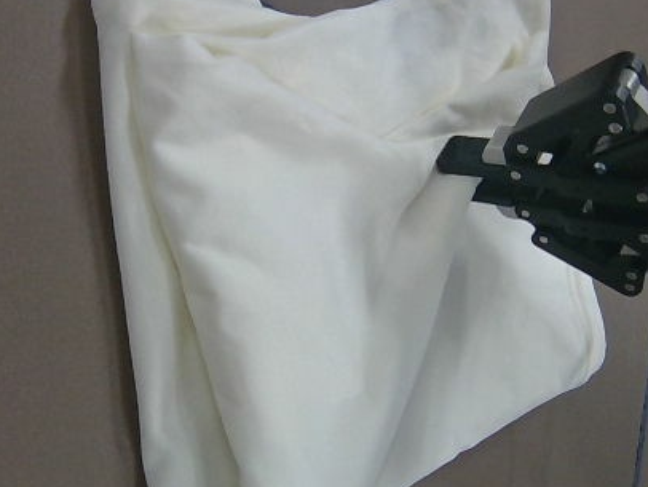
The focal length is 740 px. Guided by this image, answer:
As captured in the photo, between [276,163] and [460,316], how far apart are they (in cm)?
16.3

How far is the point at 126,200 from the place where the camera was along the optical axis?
26.7 centimetres

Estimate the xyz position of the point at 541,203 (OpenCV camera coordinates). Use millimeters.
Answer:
(96, -18, 333)

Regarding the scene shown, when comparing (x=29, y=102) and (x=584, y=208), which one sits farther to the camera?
(x=584, y=208)

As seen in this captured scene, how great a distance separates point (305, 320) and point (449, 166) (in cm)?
10.0

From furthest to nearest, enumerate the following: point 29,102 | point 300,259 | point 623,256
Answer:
point 623,256, point 300,259, point 29,102

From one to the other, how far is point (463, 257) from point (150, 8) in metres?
0.22

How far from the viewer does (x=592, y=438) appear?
1.802 feet

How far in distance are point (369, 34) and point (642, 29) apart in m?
0.35

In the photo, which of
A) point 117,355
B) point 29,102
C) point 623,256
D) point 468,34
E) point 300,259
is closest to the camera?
point 29,102

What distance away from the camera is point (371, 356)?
1.086 ft

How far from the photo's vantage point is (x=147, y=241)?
272 millimetres

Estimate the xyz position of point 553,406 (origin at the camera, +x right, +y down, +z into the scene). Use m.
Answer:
(0.155, 0.110, 0.504)

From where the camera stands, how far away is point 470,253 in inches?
16.38

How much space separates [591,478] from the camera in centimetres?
54.9

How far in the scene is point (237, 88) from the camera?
28.6 cm

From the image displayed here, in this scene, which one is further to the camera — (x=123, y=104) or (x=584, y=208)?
(x=584, y=208)

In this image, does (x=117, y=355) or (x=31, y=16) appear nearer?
(x=31, y=16)

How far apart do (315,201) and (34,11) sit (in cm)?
12.9

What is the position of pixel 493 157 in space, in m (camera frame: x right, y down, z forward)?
(0.075, -0.038, 0.333)

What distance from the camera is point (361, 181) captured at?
328 millimetres

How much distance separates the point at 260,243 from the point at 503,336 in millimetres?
206

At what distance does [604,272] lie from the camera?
33.8 cm
